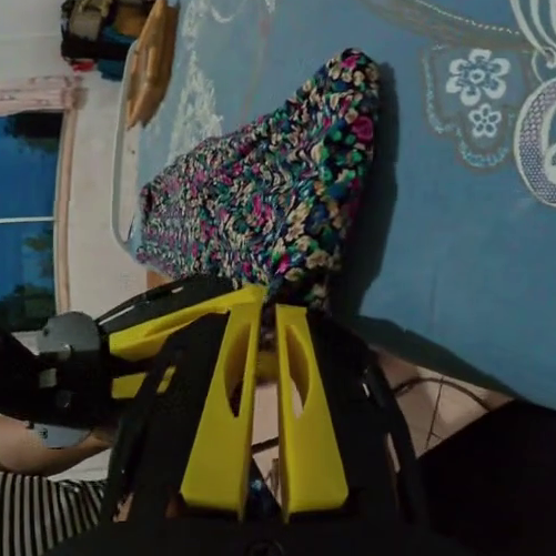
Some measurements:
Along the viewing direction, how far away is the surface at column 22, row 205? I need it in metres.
3.831 m
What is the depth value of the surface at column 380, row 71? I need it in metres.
0.301 m
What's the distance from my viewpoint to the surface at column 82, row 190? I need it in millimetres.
4042 mm
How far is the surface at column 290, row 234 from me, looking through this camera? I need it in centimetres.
32.2 cm
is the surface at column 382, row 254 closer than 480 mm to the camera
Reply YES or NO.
YES
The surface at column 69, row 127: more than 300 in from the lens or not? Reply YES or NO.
NO
